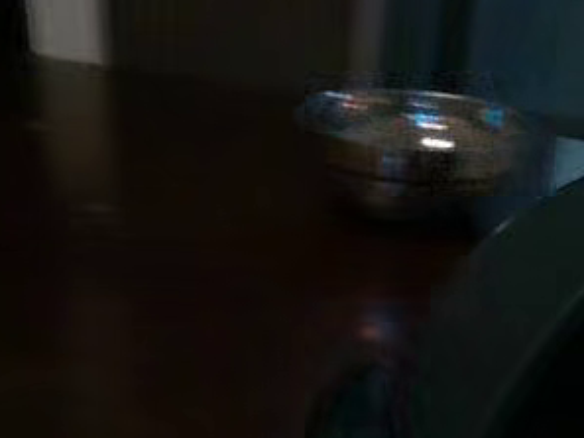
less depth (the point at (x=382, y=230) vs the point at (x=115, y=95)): point at (x=382, y=230)
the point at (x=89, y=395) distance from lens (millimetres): 364
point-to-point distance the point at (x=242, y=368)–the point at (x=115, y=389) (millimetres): 62
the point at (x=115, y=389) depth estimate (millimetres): 368
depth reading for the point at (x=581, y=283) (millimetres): 65
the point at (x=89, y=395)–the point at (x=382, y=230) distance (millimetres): 256
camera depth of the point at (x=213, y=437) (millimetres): 339
